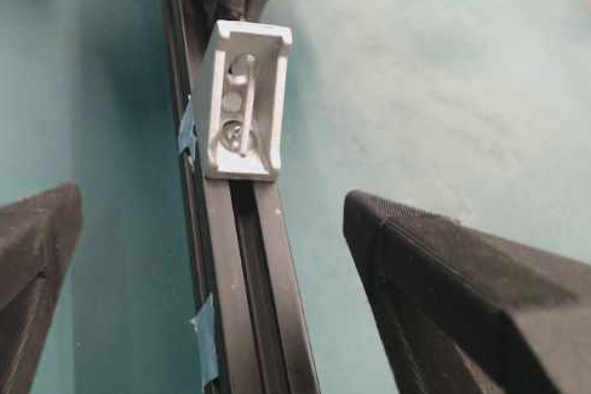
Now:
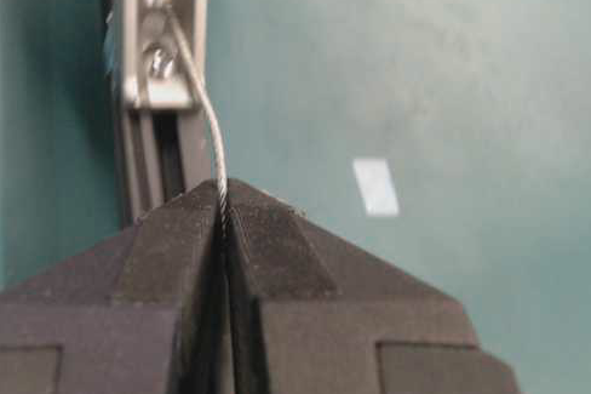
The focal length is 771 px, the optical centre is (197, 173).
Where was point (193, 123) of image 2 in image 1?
[267, 194]
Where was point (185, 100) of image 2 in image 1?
[261, 171]
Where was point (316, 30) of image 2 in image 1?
[363, 132]
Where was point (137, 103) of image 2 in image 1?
[219, 168]
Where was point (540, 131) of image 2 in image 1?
[579, 233]
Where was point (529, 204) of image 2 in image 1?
hidden
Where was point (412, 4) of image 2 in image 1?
[449, 114]
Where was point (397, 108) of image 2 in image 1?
[443, 205]
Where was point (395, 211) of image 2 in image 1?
hidden
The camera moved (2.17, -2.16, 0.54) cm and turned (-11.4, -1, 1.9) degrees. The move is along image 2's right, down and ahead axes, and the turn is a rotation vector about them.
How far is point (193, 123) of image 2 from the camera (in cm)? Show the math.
In image 1: (267, 194)
Lens distortion: small
With the camera's turn undone = (267, 194) rotated by (11.4, 1, -1.9) degrees = (280, 37)
Shift in x = 280 − 193 = 87 px
Pixels from centre = 280 − 197 = 83 px
Depth = (focal length × move right − pixels from centre × move ahead) / shift = (771 × 2.17 − 83 × 0.54) / 87 = (1673.07 − 44.82) / 87 = 1628.25 / 87 = 18.7 cm
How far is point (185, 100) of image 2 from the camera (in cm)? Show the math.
In image 1: (261, 171)
Lens distortion: small
With the camera's turn undone = (261, 171) rotated by (11.4, 1, -1.9) degrees = (273, 13)
Shift in x = 273 − 185 = 88 px
Pixels from centre = 273 − 197 = 76 px
Depth = (focal length × move right − pixels from centre × move ahead) / shift = (771 × 2.17 − 76 × 0.54) / 88 = (1673.07 − 41.04) / 88 = 1632.03 / 88 = 18.5 cm
